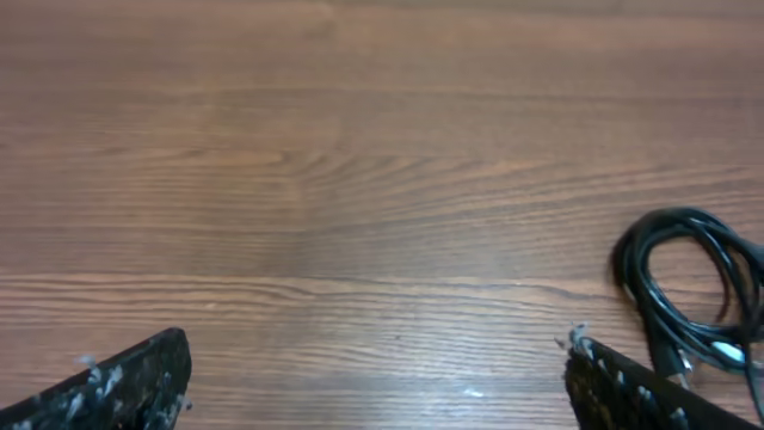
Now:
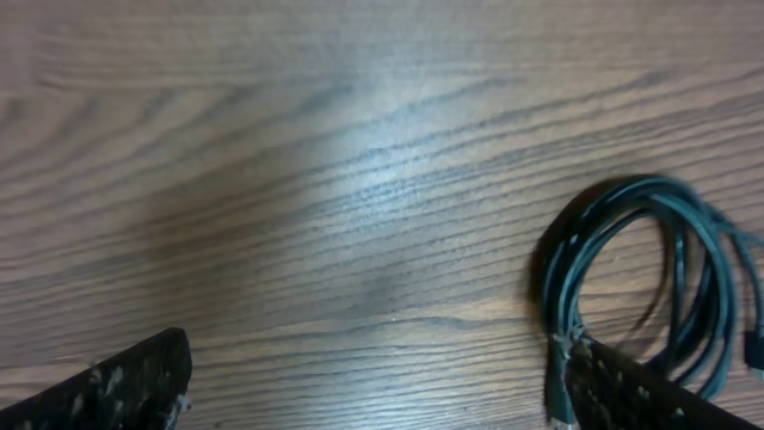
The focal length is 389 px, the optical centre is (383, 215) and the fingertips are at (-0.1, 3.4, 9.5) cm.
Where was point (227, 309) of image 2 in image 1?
[411, 262]
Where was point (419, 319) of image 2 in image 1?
[537, 286]
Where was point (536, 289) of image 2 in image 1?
[619, 279]
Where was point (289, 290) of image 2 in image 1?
[448, 256]
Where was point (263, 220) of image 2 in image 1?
[435, 215]
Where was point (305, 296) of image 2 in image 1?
[458, 260]
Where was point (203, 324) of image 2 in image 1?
[396, 268]
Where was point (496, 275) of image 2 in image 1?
[587, 265]
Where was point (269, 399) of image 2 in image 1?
[432, 325]
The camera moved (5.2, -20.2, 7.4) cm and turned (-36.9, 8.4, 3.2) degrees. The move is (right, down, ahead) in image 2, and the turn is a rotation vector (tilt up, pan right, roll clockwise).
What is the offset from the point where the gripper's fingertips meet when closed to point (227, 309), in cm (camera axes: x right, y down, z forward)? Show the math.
Match in image 1: (411, 262)
Lens distortion: small
Without the rotation = (411, 262) rotated by (36.9, -8.4, -3.2) degrees = (347, -10)
Parallax in y = -10 - 309 = -319 px
Pixels from centre = -10 - 215 = -225 px
Depth = (focal length × move down - pixels from centre × move ahead) / parallax = (389 × (-20.2) - (-225) × 7.4) / (-319) = (-7857.8 - (-1665)) / (-319) = -6192.8 / (-319) = 19.4 cm
Right of the camera = (x - centre x) × depth / focal length = (227 - 383) × 19.4 / 389 = -7.8 cm
Down from the camera = (y - centre y) × depth / focal length = (309 - 215) × 19.4 / 389 = 4.7 cm
Offset = (right, down, depth) - fingertips = (-7.8, 4.7, 19.4) - (-0.1, 3.4, 9.5) = (-7.7, 1.3, 9.9) cm
Between the fingers? no
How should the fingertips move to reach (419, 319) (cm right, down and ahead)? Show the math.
Match in image 1: (537, 286)
Lens distortion: small
Without the rotation = (537, 286) rotated by (36.9, -8.4, -3.2) degrees = (481, 15)
Parallax in y = 15 - 319 = -304 px
Pixels from centre = 15 - 215 = -200 px
Depth = (focal length × move down - pixels from centre × move ahead) / parallax = (389 × (-20.2) - (-200) × 7.4) / (-304) = (-7857.8 - (-1480)) / (-304) = -6377.8 / (-304) = 21.0 cm
Right of the camera = (x - centre x) × depth / focal length = (419 - 383) × 21.0 / 389 = 1.9 cm
Down from the camera = (y - centre y) × depth / focal length = (319 - 215) × 21.0 / 389 = 5.6 cm
Offset = (right, down, depth) - fingertips = (1.9, 5.6, 21.0) - (-0.1, 3.4, 9.5) = (2.0, 2.2, 11.5) cm
Between the fingers? no
